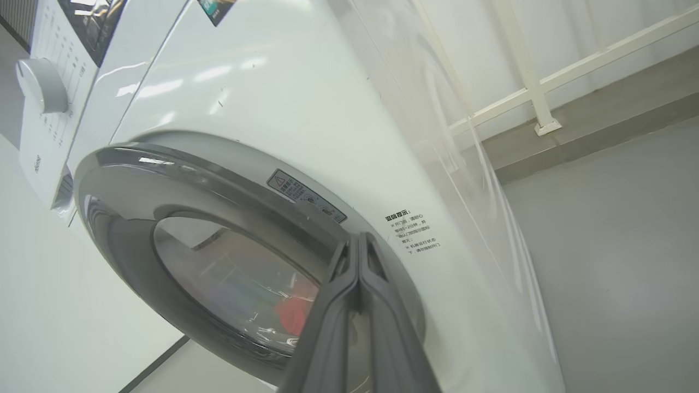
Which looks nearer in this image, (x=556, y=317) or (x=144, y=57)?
(x=144, y=57)

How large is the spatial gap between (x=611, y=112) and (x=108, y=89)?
123.0 cm

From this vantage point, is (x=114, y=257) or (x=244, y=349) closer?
(x=114, y=257)

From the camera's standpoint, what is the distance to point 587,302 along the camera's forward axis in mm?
534

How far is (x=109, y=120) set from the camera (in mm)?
260

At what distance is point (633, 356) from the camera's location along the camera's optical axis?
0.426 meters

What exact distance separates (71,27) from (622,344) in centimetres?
86.1

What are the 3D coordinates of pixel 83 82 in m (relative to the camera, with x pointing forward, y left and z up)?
(0.243, 0.253, 0.129)

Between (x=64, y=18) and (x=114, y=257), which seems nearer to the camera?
(x=64, y=18)

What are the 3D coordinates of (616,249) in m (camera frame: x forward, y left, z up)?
(0.580, -0.611, -0.074)

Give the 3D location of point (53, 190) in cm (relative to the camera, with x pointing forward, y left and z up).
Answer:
(37.8, 43.8, 3.9)

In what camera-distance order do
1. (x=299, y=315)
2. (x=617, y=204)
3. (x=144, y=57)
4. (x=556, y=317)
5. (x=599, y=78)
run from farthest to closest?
1. (x=599, y=78)
2. (x=617, y=204)
3. (x=556, y=317)
4. (x=299, y=315)
5. (x=144, y=57)

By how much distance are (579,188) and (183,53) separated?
99.2cm

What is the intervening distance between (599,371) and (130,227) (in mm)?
750

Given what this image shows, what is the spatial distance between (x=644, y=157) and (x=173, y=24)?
1089mm

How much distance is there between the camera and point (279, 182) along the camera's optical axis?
0.548ft

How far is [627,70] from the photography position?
0.882 metres

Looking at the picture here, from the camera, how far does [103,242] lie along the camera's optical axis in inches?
12.53

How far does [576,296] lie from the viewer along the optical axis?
557mm

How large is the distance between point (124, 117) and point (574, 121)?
4.005 feet

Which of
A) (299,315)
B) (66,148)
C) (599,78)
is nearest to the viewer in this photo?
(66,148)

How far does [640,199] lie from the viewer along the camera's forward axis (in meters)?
0.628

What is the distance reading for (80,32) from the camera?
21.3cm
